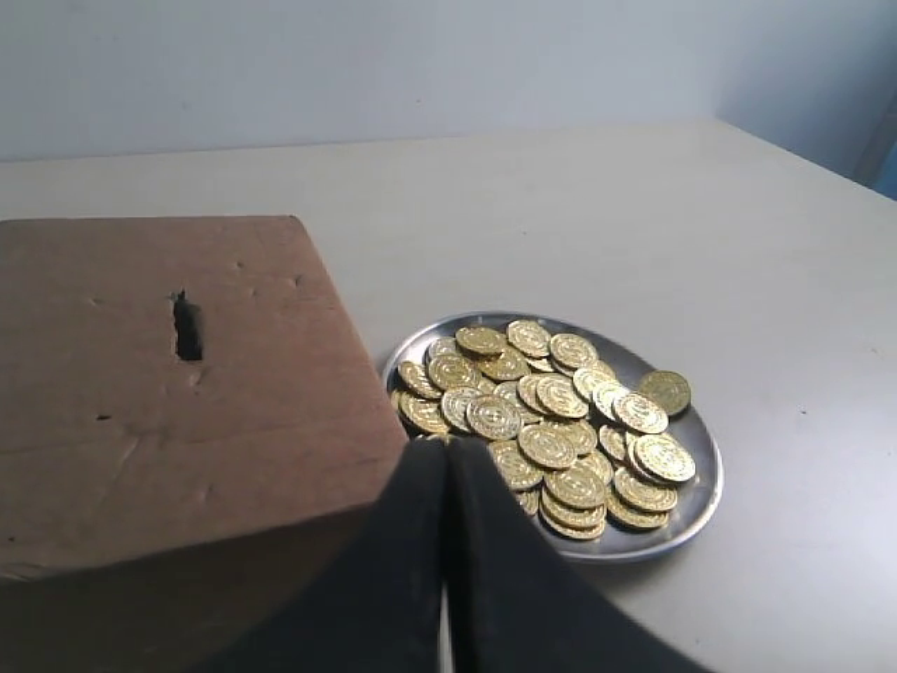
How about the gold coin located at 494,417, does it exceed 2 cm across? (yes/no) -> yes
